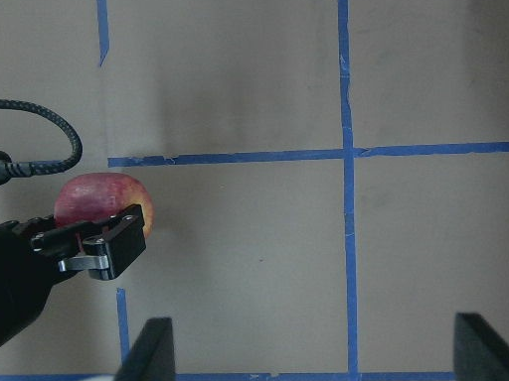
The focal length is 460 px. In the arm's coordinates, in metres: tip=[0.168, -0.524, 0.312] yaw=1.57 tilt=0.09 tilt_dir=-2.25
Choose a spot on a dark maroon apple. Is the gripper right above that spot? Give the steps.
Dark maroon apple: at (91, 196)
Going straight down, the gripper lands at: (312, 205)
Gap right in the image ≈ -0.184 m
Gap up in the image ≈ 0.023 m
Image right, in the arm's axes = (cos(yaw), sin(yaw)) = (cos(1.57), sin(1.57)) = (0.001, 1.000)
Image up, in the arm's axes = (-sin(yaw), cos(yaw)) = (-1.000, 0.001)
Move = gap right × image right + gap up × image up = -0.184 × (0.001, 1.000) + 0.023 × (-1.000, 0.001) = (-0.023, -0.184) m
New position = tip + move = (0.168, -0.524) + (-0.023, -0.184) = (0.145, -0.708) m
Distance to move = √((-0.023)² + (-0.184)²) = 0.185 m
Lined up (within 0.02 m)? 0.185 ≥ 0.02, so no
